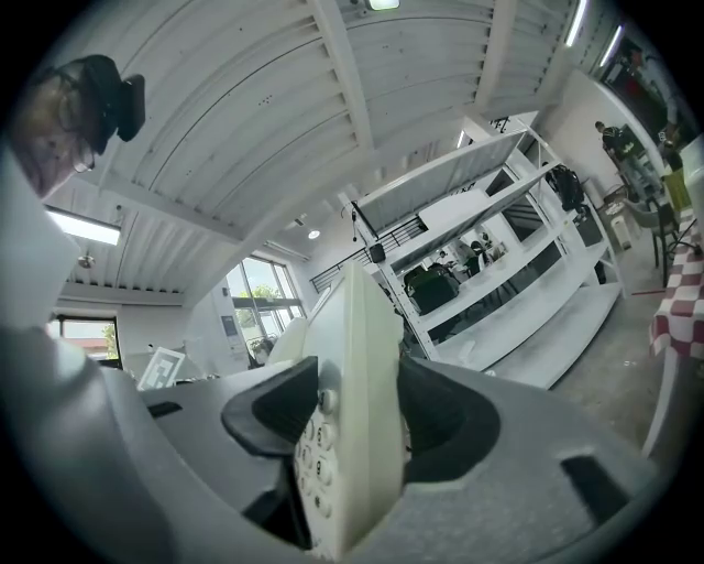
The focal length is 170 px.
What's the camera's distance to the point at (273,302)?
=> Around 5285 mm.
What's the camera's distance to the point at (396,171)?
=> Around 5904 mm.
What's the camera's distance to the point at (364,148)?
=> Around 1615 mm.
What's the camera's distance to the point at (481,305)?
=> Around 2489 mm.
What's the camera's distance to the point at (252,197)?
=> Around 1652 mm.
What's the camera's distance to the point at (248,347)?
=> Around 3215 mm.
